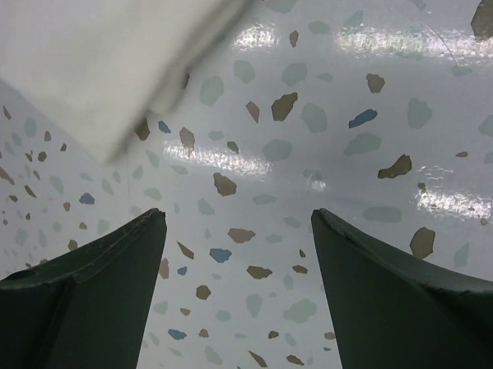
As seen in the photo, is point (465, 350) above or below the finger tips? below
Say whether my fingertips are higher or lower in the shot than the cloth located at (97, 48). lower
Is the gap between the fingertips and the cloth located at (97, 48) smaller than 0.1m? no
